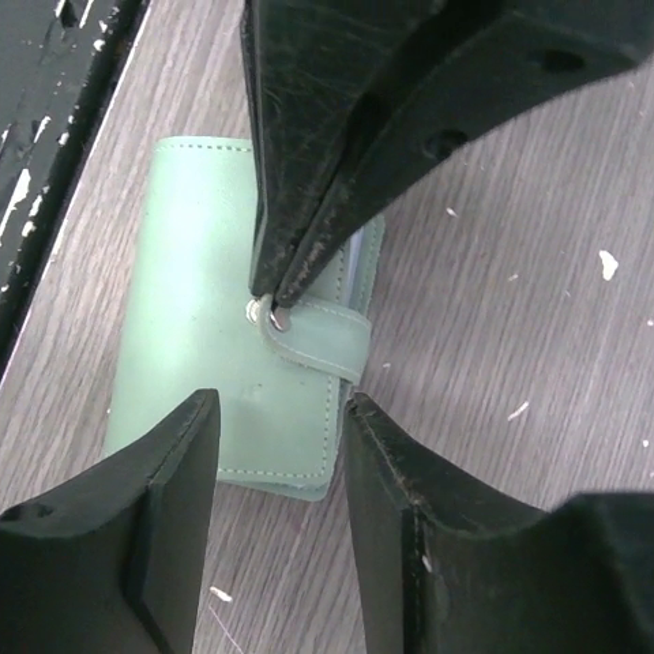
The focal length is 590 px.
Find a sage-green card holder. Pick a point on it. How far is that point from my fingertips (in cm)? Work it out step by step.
Where the fingertips would meet: at (276, 406), depth ≈ 14.9 cm
Sage-green card holder: at (200, 341), depth ≈ 18.0 cm
Ahead = object depth - fingertip depth = 18.0 - 14.9 = 3.1 cm
Right of the fingertips ≈ -2.4 cm
Down from the fingertips ≈ -1.6 cm
Total distance = √(ahead² + right² + down²) = √(3.1² + (-2.4)² + (-1.6)²) = 4.2 cm
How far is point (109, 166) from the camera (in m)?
0.206
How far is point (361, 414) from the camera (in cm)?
12.3
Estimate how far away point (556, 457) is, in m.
0.215
